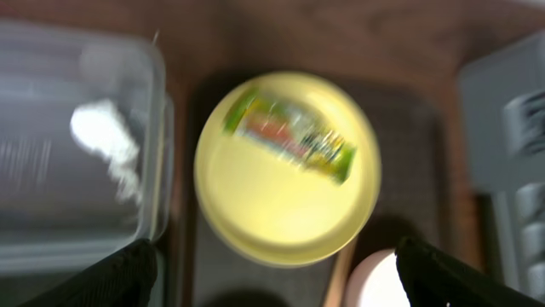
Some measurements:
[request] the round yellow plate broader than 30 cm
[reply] No
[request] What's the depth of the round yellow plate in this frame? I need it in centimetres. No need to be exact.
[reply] Roughly 28 cm
